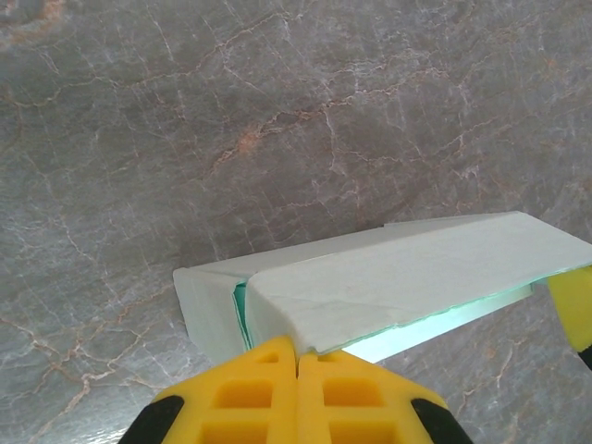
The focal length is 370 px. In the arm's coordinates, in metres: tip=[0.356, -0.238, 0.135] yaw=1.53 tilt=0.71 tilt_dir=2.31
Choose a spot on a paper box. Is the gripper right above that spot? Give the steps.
Paper box: at (376, 291)
Where the gripper would land: (222, 315)
Error right in the image ≈ 0.024 m
Error up in the image ≈ 0.015 m
Image right, in the arm's axes = (cos(yaw), sin(yaw)) = (cos(1.53), sin(1.53)) = (0.041, 0.999)
Image up, in the arm's axes = (-sin(yaw), cos(yaw)) = (-0.999, 0.041)
Move = error right · image right + error up · image up = 0.024 · (0.041, 0.999) + 0.015 · (-0.999, 0.041) = (-0.014, 0.025) m
New position = tip + move = (0.356, -0.238) + (-0.014, 0.025) = (0.342, -0.213) m
Distance to move = √((-0.014)² + 0.025²) = 0.029 m
Lined up (within 0.02 m)? 0.029 ≥ 0.02, so no
